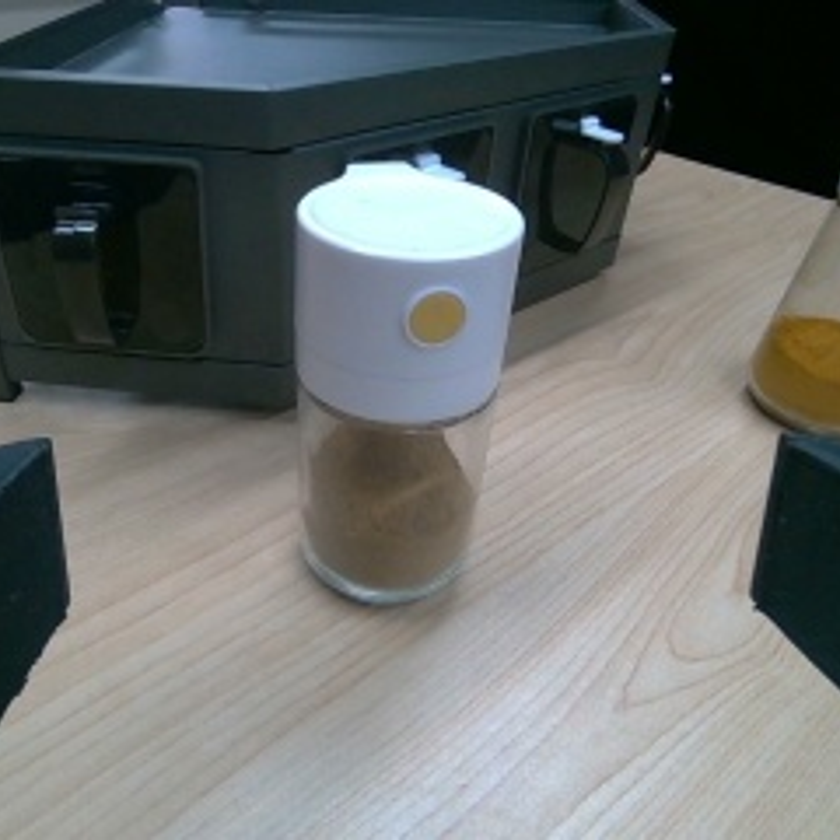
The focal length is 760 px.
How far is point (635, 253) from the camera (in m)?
0.575
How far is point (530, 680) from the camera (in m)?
0.269
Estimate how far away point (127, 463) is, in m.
0.365
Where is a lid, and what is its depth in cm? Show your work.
Pixel: (407, 236)
Endpoints: (295, 289), (512, 298)
Apparent size = √((512 − 295)² + (298 − 289)²) = 217 px
Real size ≈ 6.5 cm
Depth = focal length × real size / apparent size = 760 × 6.5 / 217 = 22.8 cm
